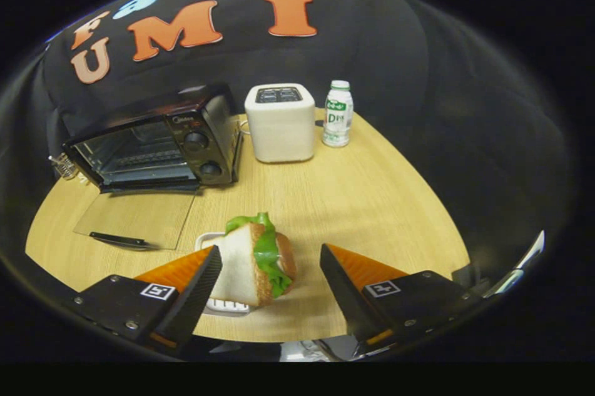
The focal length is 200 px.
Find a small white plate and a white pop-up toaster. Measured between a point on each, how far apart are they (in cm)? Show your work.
Small white plate: pixel (226, 305), depth ≈ 21.9 cm
White pop-up toaster: pixel (281, 123), depth ≈ 33.1 cm
Gap across the image ≈ 30.9 cm
Depth gap = 33.1 - 21.9 = 11.2 cm
Total distance = √(gap across the image² + depth gap²) = √(30.9² + 11.2²) = 32.9 cm
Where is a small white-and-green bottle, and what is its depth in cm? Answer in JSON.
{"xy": [338, 113], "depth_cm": 37.3}
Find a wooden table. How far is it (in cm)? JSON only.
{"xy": [365, 208], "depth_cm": 30.8}
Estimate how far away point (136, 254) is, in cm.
28.2
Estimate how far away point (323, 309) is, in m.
0.206
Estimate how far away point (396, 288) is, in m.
0.068
